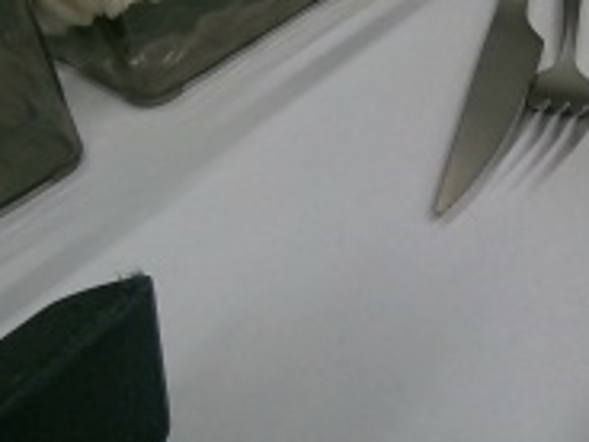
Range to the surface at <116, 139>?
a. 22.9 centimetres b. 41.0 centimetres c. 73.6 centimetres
a.
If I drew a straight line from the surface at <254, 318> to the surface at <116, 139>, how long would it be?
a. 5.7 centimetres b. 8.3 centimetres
b.
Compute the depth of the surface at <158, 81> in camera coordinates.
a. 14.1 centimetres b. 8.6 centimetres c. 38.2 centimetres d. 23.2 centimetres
d.
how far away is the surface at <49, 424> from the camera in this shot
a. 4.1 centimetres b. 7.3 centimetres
b.
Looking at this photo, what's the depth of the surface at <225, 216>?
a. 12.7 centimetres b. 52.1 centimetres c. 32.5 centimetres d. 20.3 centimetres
d.
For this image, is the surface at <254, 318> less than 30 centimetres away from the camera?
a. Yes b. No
a.
